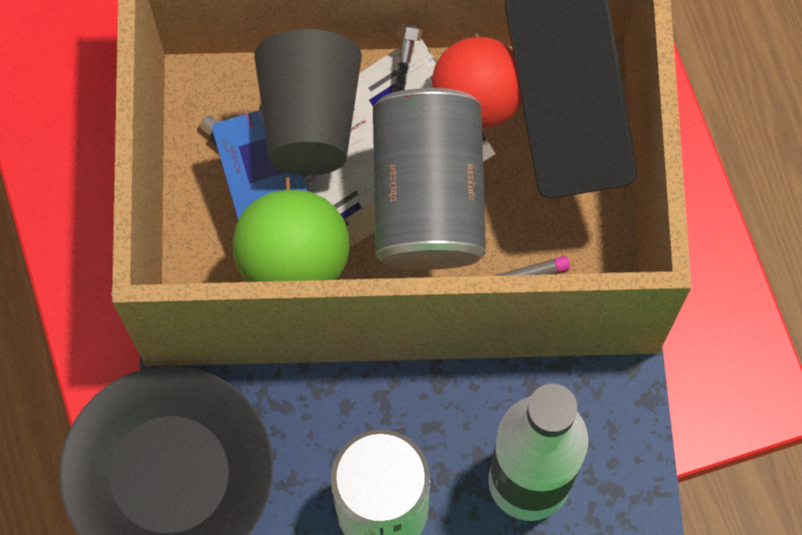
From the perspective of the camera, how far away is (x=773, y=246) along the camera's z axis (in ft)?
6.95

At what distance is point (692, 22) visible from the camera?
219.7 centimetres

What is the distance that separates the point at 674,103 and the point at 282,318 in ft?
0.99

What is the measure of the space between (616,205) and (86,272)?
403 millimetres

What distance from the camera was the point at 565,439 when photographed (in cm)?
120.9

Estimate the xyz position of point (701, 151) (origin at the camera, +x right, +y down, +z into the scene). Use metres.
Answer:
(0.230, -0.089, 1.470)

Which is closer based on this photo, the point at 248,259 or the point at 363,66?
the point at 248,259

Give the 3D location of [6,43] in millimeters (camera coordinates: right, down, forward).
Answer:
(-308, -174, 1499)

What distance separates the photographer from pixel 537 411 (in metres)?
1.17

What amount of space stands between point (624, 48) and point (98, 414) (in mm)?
490

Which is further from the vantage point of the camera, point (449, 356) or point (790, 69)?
point (790, 69)

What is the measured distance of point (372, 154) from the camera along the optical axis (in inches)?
54.75

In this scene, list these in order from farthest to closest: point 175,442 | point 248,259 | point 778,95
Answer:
1. point 778,95
2. point 175,442
3. point 248,259

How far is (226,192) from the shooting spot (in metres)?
1.46

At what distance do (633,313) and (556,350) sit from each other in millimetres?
107

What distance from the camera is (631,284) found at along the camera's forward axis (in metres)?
1.26

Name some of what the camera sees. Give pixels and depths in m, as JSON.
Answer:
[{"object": "bolt", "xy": [405, 53], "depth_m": 1.391}, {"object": "cup", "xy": [307, 99], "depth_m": 1.319}]

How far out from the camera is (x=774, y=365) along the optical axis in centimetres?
142.0
